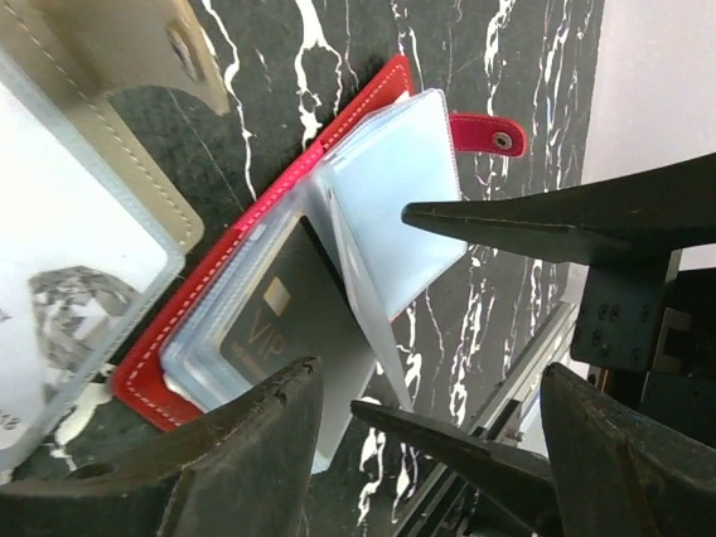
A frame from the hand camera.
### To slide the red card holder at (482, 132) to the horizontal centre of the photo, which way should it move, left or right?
left

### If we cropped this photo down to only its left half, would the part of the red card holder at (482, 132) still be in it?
no

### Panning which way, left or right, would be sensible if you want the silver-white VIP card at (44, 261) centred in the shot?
left

